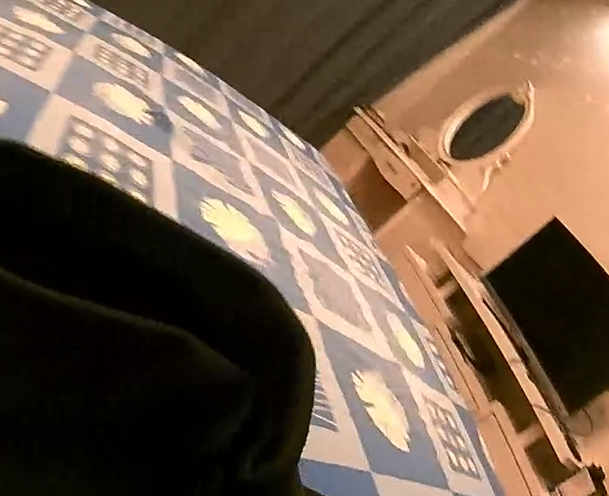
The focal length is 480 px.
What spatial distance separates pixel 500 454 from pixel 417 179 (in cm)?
153.0

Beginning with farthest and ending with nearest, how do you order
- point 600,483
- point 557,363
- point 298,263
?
point 557,363, point 600,483, point 298,263

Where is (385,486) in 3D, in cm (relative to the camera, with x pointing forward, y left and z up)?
(51.0, -10.3, -27.6)

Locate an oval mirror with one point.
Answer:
(486, 125)

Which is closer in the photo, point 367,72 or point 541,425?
point 541,425

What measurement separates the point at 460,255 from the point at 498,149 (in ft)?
2.885

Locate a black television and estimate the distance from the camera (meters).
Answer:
(568, 314), 1.881 meters

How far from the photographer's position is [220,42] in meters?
2.843

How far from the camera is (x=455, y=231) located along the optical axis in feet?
8.823

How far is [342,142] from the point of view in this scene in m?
3.335

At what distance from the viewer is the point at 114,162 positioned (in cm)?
58.6

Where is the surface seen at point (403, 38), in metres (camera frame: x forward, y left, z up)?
(3.189, -0.736, 1.542)

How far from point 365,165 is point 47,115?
2619 mm

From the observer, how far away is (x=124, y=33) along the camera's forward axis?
4.003ft

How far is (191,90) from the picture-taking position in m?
1.198

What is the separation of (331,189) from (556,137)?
1918 millimetres

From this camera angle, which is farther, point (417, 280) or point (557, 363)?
point (417, 280)

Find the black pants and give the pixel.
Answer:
(107,365)

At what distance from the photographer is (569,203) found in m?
2.384

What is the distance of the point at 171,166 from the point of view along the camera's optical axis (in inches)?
28.06
